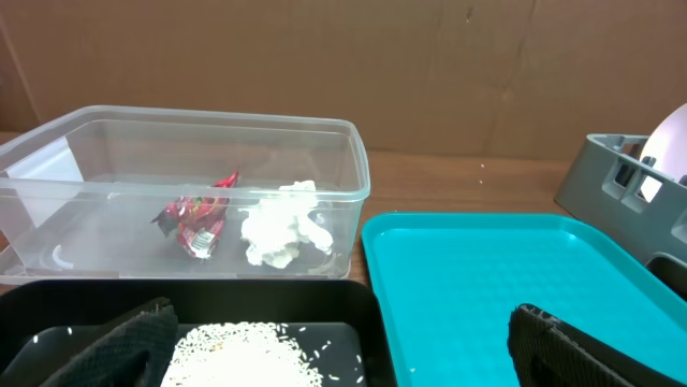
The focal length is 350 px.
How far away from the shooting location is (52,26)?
0.49 m

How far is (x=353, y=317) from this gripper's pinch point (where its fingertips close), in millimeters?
205

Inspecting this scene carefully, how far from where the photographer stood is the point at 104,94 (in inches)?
21.33

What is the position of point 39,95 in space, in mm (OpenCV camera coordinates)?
(-475, -155, 537)

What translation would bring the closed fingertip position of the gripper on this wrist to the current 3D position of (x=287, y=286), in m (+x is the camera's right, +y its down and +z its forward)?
(-0.045, 0.039, 0.181)

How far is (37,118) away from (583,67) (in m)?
0.90

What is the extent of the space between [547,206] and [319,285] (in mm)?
395

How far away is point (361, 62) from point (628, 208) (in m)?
0.41

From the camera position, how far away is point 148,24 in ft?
1.62

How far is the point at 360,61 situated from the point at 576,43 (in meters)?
0.35

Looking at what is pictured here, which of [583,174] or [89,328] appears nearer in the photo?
[89,328]

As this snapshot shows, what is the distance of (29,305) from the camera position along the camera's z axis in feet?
0.82

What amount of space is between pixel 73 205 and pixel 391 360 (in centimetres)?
26.4

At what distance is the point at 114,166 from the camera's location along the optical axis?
0.43 meters

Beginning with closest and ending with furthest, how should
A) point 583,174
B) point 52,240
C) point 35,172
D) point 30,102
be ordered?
point 52,240 < point 35,172 < point 583,174 < point 30,102

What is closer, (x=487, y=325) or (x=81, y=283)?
(x=81, y=283)

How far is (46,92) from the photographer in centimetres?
53.6

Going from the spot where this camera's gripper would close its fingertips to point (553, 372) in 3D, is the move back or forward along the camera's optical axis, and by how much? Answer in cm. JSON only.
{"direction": "back", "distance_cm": 1.7}

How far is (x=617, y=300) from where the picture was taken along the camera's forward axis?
34.5 cm

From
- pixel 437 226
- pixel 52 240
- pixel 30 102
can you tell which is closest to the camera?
pixel 52 240

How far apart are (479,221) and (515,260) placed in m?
0.07

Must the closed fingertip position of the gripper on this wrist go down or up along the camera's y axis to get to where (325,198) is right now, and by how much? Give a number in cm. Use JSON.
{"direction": "up", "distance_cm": 3.1}

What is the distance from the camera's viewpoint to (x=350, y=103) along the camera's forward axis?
579 mm

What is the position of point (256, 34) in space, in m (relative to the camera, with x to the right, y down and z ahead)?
(-0.131, -0.236, 0.514)

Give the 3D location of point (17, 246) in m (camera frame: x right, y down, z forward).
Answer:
(-0.277, 0.044, 0.293)

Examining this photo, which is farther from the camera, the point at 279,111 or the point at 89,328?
the point at 279,111

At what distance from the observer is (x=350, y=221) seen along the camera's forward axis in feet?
0.96
